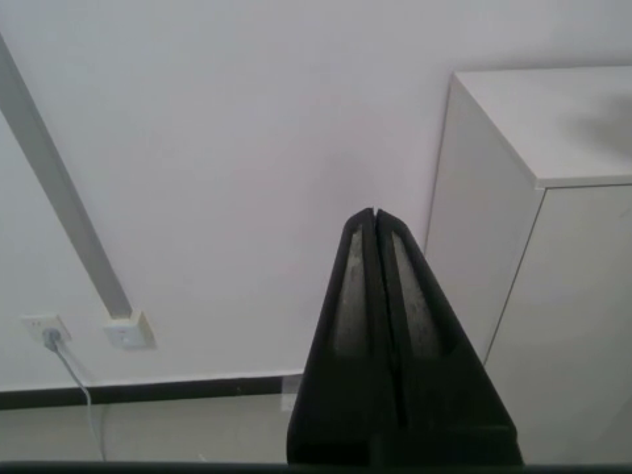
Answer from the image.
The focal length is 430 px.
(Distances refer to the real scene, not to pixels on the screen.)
From the spot at (79, 340) to the spot at (581, 66) it is 101 cm.
Between the spot at (216, 440) and the spot at (100, 240), the one that comes first in depth is the spot at (100, 240).
A straight line from the spot at (30, 406) to the spot at (552, 212) would be 119 cm long.
The spot at (581, 66) is at a depth of 57 cm.
